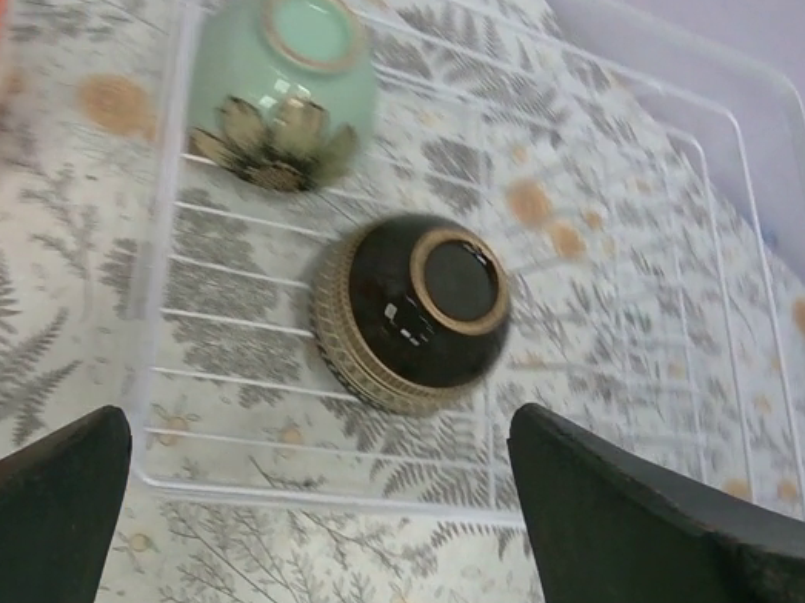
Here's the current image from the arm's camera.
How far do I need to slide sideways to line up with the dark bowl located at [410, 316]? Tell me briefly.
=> Probably 4.2cm right.
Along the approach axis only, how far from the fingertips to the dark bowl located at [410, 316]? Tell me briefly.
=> About 12.9cm.
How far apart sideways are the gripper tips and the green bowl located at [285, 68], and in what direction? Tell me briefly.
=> 1.7cm left or so.
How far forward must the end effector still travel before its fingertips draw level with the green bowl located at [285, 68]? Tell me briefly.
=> 22.8cm along the approach axis.
